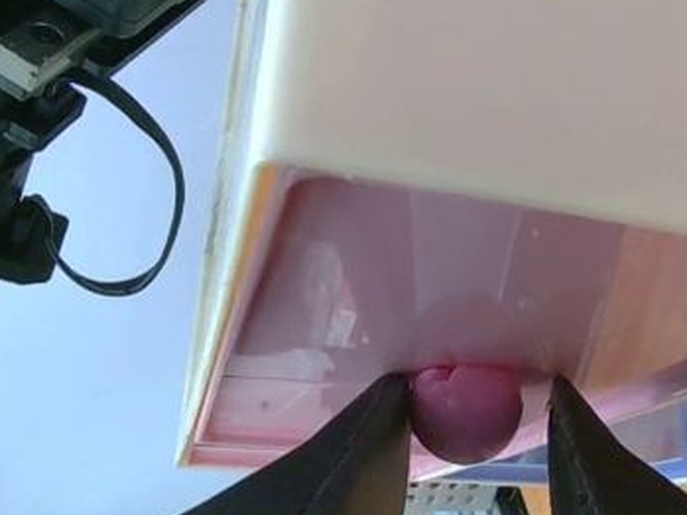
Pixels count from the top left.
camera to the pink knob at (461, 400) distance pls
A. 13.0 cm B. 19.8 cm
A.
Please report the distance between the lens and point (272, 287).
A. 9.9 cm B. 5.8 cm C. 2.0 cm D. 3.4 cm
A.
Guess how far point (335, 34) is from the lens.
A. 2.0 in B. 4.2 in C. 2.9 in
C.
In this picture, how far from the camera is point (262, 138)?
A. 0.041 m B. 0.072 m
B.
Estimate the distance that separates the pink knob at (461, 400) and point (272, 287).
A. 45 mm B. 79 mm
A.
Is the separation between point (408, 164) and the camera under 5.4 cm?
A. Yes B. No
B.
